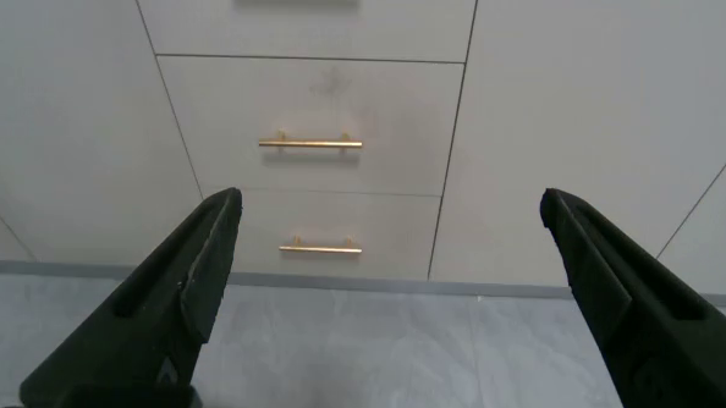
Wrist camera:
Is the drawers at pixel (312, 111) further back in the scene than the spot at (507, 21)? Yes
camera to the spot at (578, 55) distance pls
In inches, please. I'd estimate 18.9 in.
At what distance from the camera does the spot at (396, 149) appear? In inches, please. The spot at (396, 149) sits about 22.9 in away.
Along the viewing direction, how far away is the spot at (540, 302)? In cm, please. I'd say 85.7 cm.
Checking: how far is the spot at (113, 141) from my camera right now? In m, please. Approximately 0.604 m.
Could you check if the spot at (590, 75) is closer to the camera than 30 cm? No
